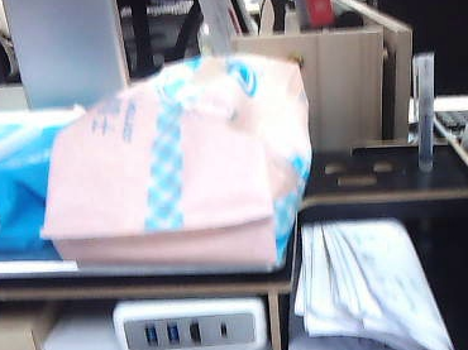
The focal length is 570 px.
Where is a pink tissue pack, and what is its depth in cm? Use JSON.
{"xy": [182, 171], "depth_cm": 26.8}
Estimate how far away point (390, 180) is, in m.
0.399
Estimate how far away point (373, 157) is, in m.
0.440
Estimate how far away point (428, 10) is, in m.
0.677
